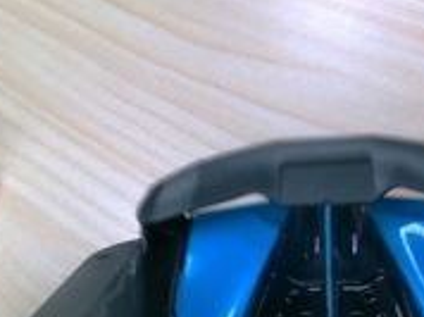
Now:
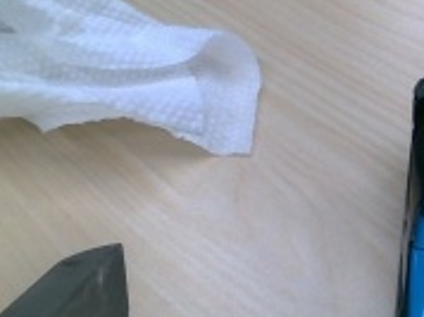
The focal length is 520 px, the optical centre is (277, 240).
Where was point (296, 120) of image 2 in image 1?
[41, 233]
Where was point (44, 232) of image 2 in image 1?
out of view
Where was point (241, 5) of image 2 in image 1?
out of view
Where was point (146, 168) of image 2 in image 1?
out of view
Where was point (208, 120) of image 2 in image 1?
out of view
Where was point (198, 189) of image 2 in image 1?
out of view
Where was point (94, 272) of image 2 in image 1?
on the gripper
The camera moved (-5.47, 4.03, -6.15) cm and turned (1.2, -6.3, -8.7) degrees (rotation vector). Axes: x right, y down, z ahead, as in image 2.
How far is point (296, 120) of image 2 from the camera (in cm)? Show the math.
Match in image 1: (41, 233)
Lens distortion: small
Corrected for the turn = (41, 233) rotated by (-1.2, 6.3, 8.7) degrees = (110, 214)
Shift in x = 110 - 296 = -186 px
Pixels from centre = 110 - 277 = -167 px
Depth = (focal length * move right - pixels from centre * move ahead) / shift = (520 * (-5.47) - (-167) * (-6.15)) / (-186) = (-2844.4 - 1027.05) / (-186) = -3871.45 / (-186) = 20.8 cm
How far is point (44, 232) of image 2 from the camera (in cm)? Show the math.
Match in image 1: out of view, so can't triangulate
Depth: about 18.9 cm
